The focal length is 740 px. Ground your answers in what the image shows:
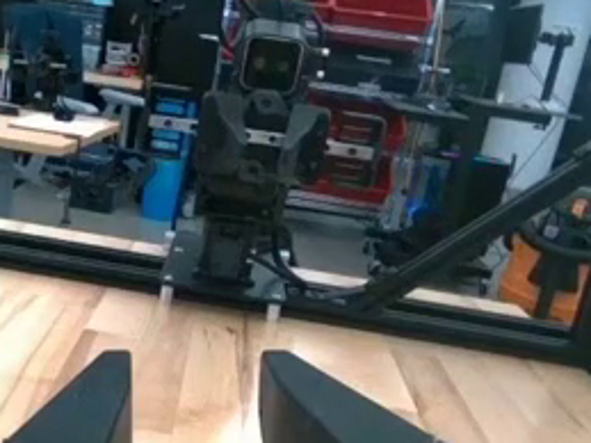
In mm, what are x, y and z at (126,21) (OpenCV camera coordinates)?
(-943, -1112, 4066)

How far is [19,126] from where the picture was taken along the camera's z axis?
6.548 ft

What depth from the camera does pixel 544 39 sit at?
154.01 inches

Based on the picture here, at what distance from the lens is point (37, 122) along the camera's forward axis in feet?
6.949

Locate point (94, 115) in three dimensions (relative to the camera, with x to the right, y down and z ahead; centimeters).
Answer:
(-68.0, -36.1, 244.4)

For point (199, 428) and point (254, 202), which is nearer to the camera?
point (199, 428)

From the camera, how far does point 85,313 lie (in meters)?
0.650

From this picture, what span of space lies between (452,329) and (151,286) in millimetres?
296

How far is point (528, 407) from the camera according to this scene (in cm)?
65.6

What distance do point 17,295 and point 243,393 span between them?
247 millimetres

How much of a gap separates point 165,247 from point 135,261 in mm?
83

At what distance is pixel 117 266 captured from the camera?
29.69 inches

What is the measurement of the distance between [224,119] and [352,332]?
0.269 meters

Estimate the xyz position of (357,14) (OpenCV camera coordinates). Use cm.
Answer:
(28.2, -104.1, 395.4)

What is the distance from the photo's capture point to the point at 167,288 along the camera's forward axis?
72.0 centimetres

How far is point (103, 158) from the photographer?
2.374m

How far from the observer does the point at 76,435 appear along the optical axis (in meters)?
0.073

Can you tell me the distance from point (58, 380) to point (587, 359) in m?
0.510

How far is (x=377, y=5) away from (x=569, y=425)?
12.073 ft
